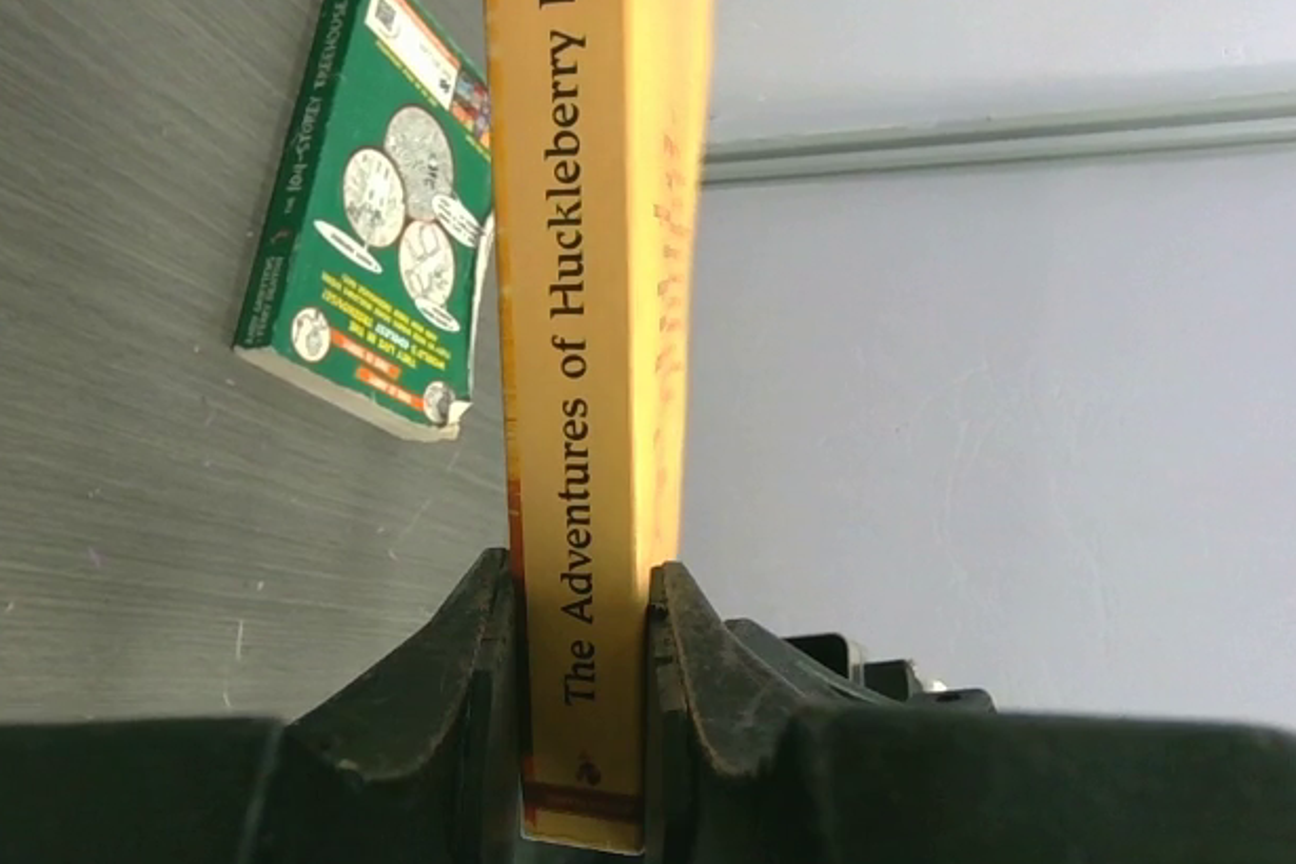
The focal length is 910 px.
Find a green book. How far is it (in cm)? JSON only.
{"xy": [371, 264], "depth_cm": 42.3}
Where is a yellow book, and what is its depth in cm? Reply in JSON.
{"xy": [595, 26], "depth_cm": 9.9}
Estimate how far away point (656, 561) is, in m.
0.13
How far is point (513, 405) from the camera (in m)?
0.12
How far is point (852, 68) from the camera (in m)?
0.67
